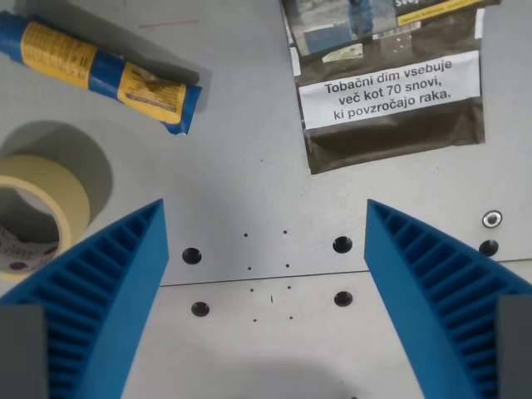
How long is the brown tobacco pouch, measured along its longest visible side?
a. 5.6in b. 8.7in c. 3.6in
a. 5.6in
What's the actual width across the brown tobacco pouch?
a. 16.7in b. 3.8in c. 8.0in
b. 3.8in
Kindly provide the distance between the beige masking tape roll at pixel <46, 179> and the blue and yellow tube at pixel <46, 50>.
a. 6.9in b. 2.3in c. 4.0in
c. 4.0in
